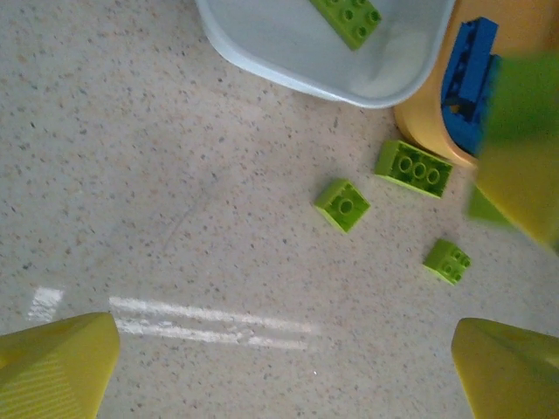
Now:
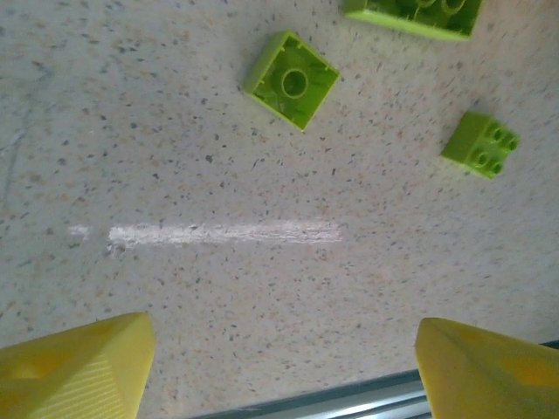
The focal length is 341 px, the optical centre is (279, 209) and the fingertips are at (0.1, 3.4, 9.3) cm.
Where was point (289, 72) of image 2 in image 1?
[344, 201]
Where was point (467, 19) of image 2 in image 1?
[439, 188]
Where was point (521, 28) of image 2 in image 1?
[470, 195]
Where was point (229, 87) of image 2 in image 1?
[305, 202]
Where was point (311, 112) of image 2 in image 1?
[351, 224]
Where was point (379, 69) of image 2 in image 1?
[389, 205]
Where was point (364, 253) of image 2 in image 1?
[367, 325]
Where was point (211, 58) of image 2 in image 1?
[300, 185]
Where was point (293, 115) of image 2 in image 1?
[342, 224]
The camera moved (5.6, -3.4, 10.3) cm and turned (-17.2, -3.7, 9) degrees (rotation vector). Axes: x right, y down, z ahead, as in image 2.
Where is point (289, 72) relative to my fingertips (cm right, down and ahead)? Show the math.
Match in image 1: (344, 201)
Lens distortion: small
With the camera's turn undone = (344, 201) rotated by (17.2, 3.7, -9) degrees = (361, 81)
Parallax in x = 361 − 289 = 72 px
Pixels from centre = 361 − 279 = 82 px
Depth = (focal length × move right − pixels from centre × move ahead) / parallax = (341 × 5.6 − 82 × 10.3) / 72 = (1909.6 − 844.6) / 72 = 1065 / 72 = 14.8 cm
Right of the camera = (x − centre x) × depth / focal length = (289 − 279) × 14.8 / 341 = 0.4 cm
Down from the camera = (y − centre y) × depth / focal length = (72 − 209) × 14.8 / 341 = -5.9 cm
Offset = (right, down, depth) − fingertips = (0.4, -5.9, 14.8) − (0.1, 3.4, 9.3) = (0.3, -9.3, 5.5) cm
Between the fingers? no
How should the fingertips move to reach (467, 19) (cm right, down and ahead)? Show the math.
Match in image 1: (439, 188)
Lens distortion: small, but the shift is too small to rely on once the turn is undone
Depth by eye ≈ 16.5 cm
Right of the camera = (x − centre x) × depth / focal length = (467 − 279) × 16.5 / 341 = 9.1 cm
Down from the camera = (y − centre y) × depth / focal length = (19 − 209) × 16.5 / 341 = -9.2 cm
Offset = (right, down, depth) − fingertips = (9.1, -9.2, 16.5) − (0.1, 3.4, 9.3) = (9.0, -12.6, 7.2) cm
Between the fingers? no
